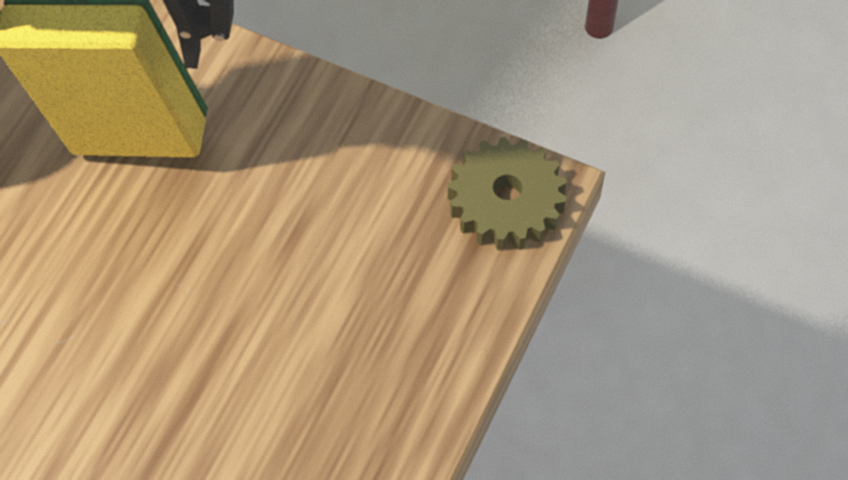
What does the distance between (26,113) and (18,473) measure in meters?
0.20

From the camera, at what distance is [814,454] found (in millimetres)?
1474

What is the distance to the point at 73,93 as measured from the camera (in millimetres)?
820

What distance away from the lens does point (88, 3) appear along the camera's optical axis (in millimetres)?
790

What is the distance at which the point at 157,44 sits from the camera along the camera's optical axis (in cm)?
80.3

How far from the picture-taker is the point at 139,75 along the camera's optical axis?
798 millimetres

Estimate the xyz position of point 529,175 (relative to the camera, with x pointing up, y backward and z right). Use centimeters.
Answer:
(3.2, -87.2, 5.3)

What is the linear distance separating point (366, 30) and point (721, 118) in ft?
1.14

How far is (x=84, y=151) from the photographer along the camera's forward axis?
2.869 ft

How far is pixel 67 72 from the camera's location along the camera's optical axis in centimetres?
80.3

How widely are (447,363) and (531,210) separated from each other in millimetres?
89

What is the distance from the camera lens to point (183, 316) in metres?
0.85

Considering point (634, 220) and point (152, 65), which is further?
point (634, 220)

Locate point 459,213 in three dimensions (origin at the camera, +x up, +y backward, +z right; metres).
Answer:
(0.013, -0.869, 0.018)

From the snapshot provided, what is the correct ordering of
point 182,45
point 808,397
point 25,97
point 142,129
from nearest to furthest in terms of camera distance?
point 182,45
point 142,129
point 25,97
point 808,397

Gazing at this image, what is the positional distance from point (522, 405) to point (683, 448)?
0.460 ft

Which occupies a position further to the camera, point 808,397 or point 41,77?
point 808,397

